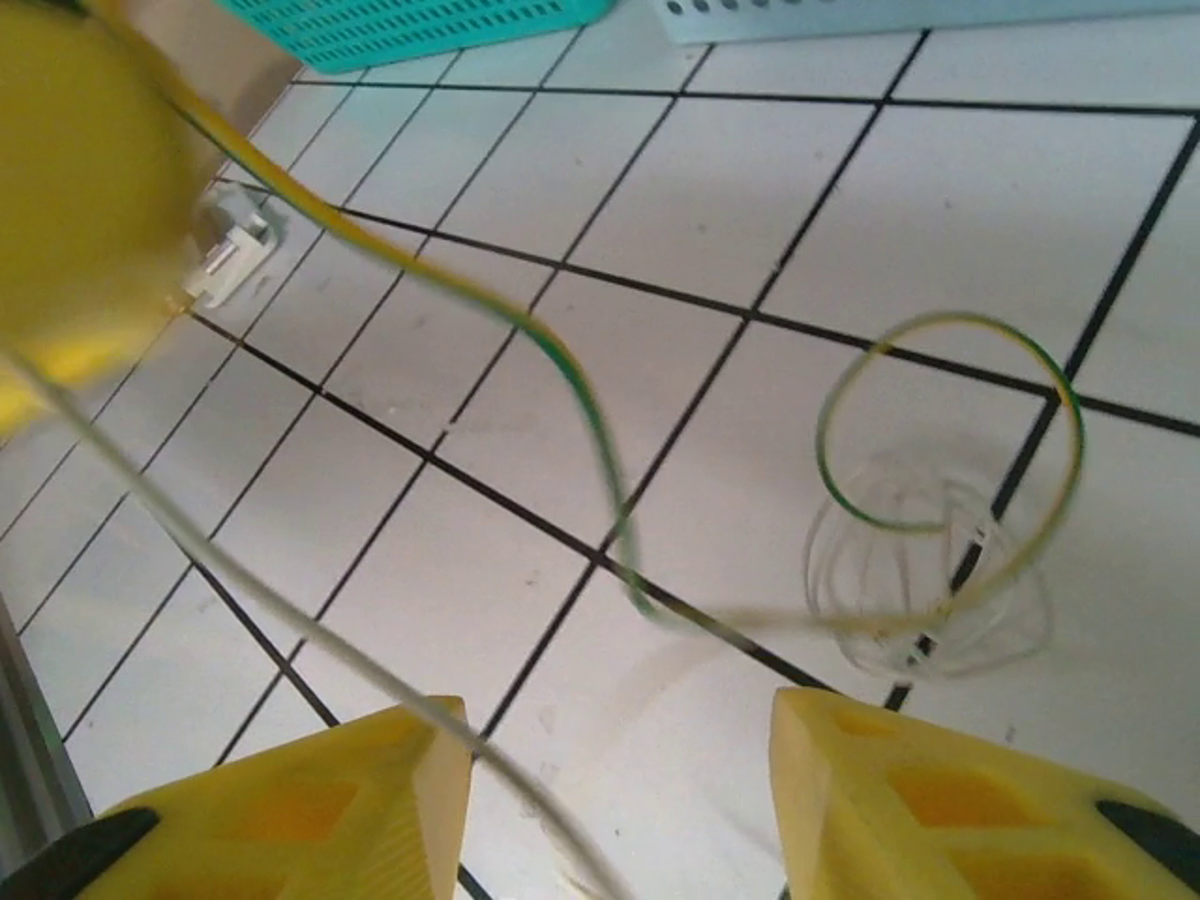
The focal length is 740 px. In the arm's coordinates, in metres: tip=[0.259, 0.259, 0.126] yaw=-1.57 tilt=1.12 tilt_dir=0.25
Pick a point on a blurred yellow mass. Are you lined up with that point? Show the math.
Blurred yellow mass: pixel (75, 207)
Where the gripper would land if lowered vertically: (830, 835)
Gap right in the image ≈ -0.003 m
Gap up in the image ≈ 0.019 m
Image right, in the arm's axes = (cos(yaw), sin(yaw)) = (cos(-1.57), sin(-1.57)) = (0.001, -1.000)
Image up, in the arm's axes = (-sin(yaw), cos(yaw)) = (1.000, 0.001)
Move = gap right × image right + gap up × image up = -0.003 × (0.001, -1.000) + 0.019 × (1.000, 0.001) = (0.019, 0.003) m
Target = tip + move = (0.259, 0.259) + (0.019, 0.003) = (0.278, 0.262) m
Distance to move = √(0.019² + 0.003²) = 0.019 m
Lined up (within 0.02 m)? 0.019 < 0.02, so yes
